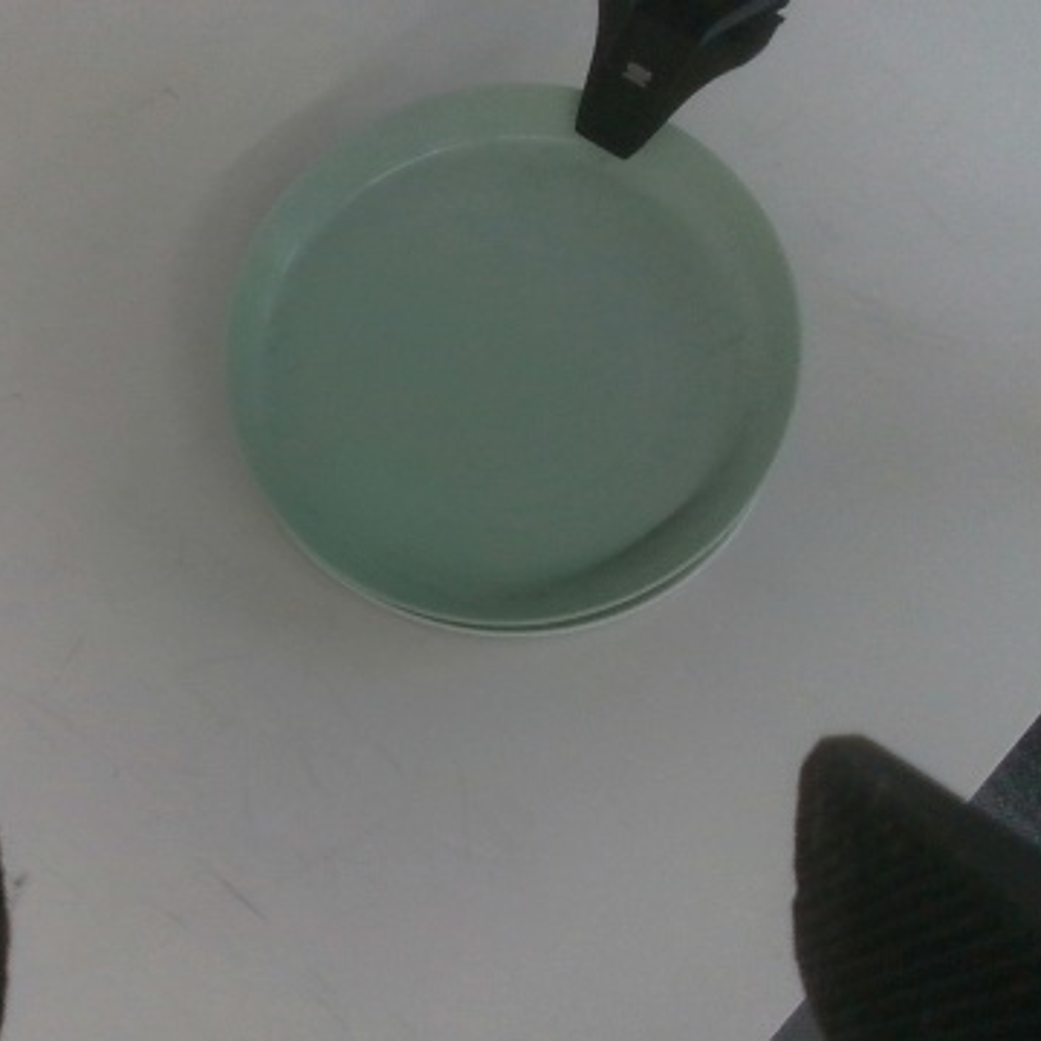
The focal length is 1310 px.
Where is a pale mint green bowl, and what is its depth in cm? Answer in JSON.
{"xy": [516, 333], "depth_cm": 47.9}
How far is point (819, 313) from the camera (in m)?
0.496
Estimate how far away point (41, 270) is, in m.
0.501
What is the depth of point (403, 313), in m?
0.481
